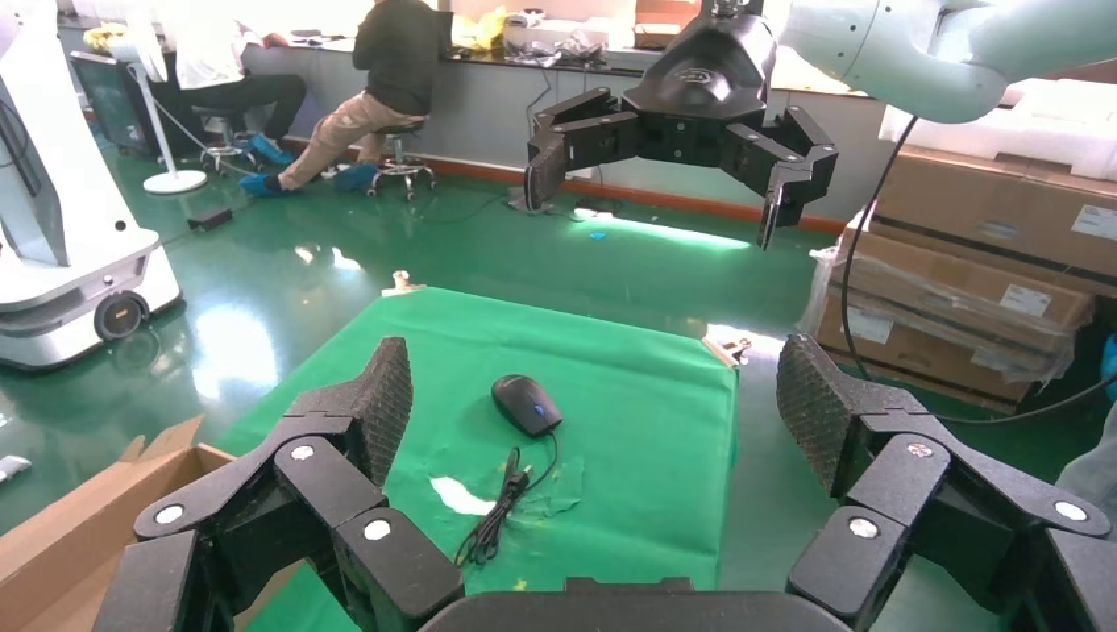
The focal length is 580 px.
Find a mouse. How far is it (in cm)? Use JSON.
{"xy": [527, 404], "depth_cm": 70.8}
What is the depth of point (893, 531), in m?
0.083
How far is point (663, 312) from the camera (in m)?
2.345
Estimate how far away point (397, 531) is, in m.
0.085
